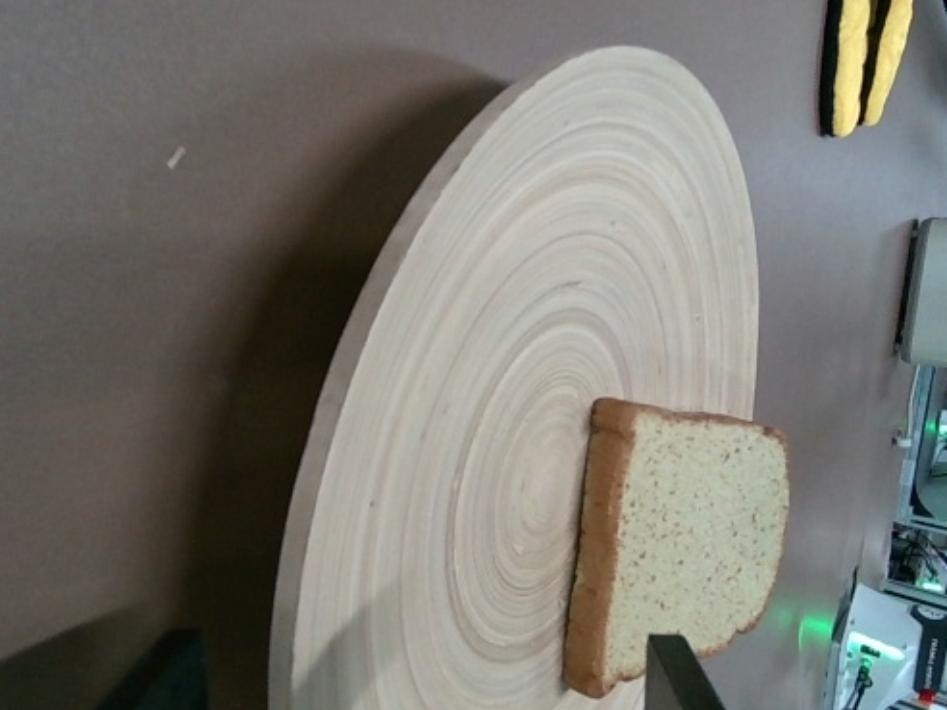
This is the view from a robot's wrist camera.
In which direction and by how much should the end effector translate sideways to align with the plate there at (x=566, y=266) (centimeters)?

right by 4.1

How far is the bread at (x=686, y=497) from where the picture was taken (centimeters)? Just the number.

31.5

Along the gripper's pointing direction, how far is the fingertip plane from the plate there at (x=566, y=266) (centimeters)? Just the number.

9.5

In this picture, the bread at (x=686, y=497) is left of the gripper or right?

right

